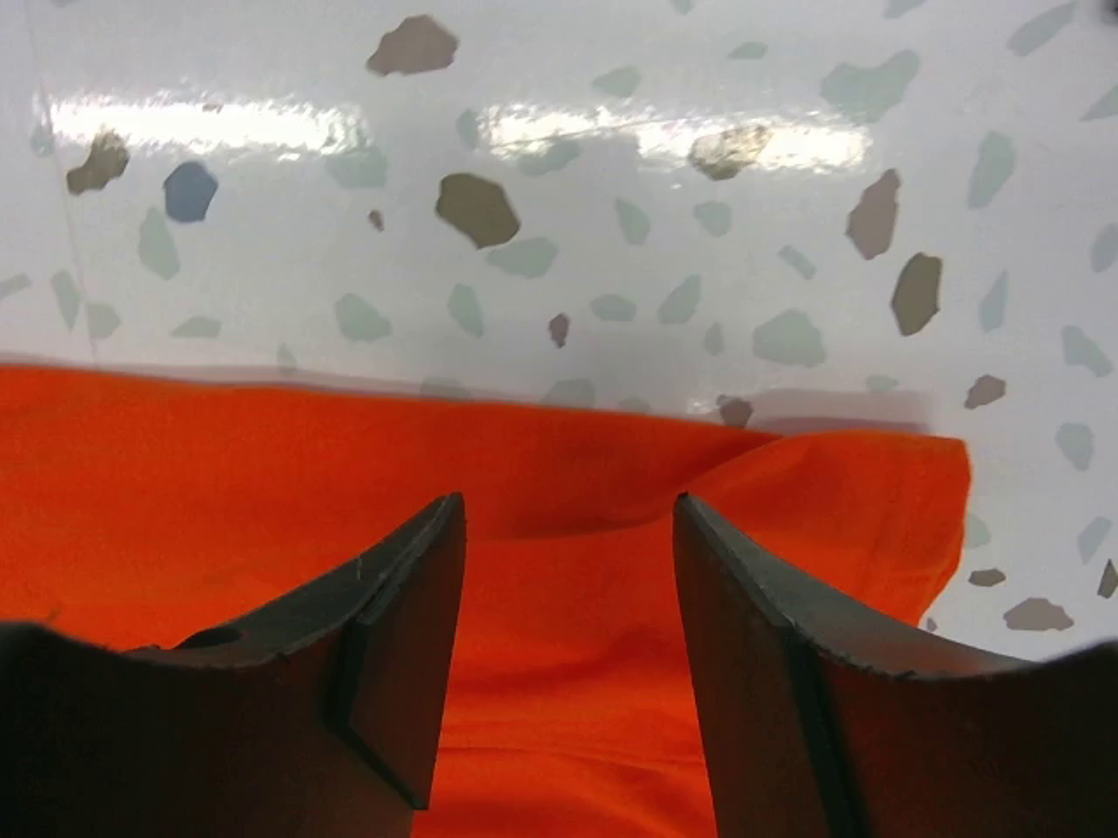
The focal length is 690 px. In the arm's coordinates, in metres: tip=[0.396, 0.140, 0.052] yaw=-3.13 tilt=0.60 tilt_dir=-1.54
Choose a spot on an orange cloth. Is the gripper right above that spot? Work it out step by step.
Orange cloth: pixel (168, 505)
Going straight down, the gripper lands at: (569, 457)
Error right in the picture ~ -0.107 m
Error up in the picture ~ -0.012 m
Picture right, in the arm's axes = (cos(yaw), sin(yaw)) = (cos(-3.13), sin(-3.13)) = (-1.000, -0.012)
Picture up, in the arm's axes = (-sin(yaw), cos(yaw)) = (0.012, -1.000)
Move = error right * picture right + error up * picture up = -0.107 * (-1.000, -0.012) + (-0.012) * (0.012, -1.000) = (0.107, 0.013) m
Goal = tip + move = (0.396, 0.140) + (0.107, 0.013) = (0.503, 0.153) m
Distance to move = sqrt(0.107**2 + 0.013**2) = 0.108 m
Lined up (within 0.02 m)? 0.108 >= 0.02, so no
